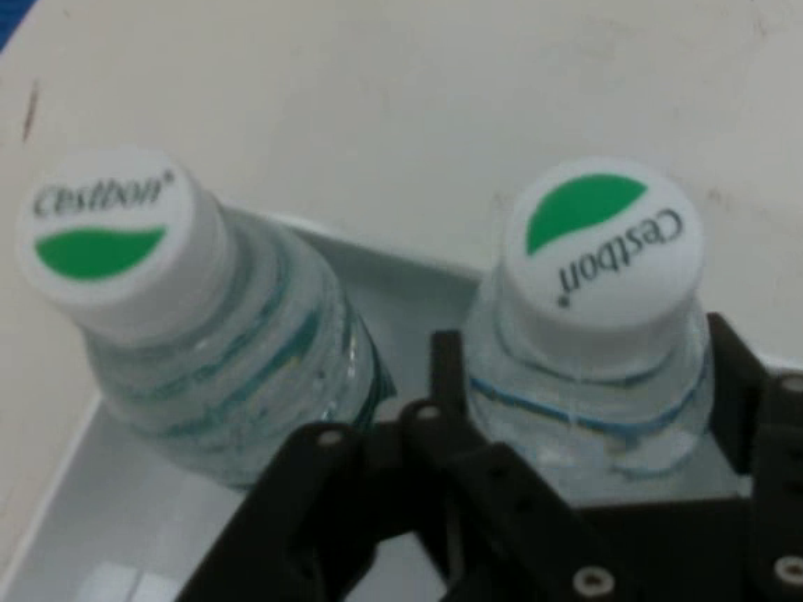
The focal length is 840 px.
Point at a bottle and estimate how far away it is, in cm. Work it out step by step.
Position in the image: (225, 335)
Edges: (93, 369), (300, 240)
Span in pixels = √((300 - 93)² + (369 - 240)²) = 244 px
Real span ≈ 5.1 cm
Depth = focal length × real span / span in pixels = 840 × 5.1 / 244 = 17.6 cm
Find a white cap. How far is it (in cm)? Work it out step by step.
Position in the image: (122, 242)
Edges: (53, 172), (203, 321)
Span in pixels = √((203 - 53)² + (321 - 172)²) = 211 px
Real span ≈ 3.6 cm
Depth = focal length × real span / span in pixels = 840 × 3.6 / 211 = 14.3 cm
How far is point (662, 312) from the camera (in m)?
0.140
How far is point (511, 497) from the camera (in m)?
0.110
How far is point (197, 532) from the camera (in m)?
0.310
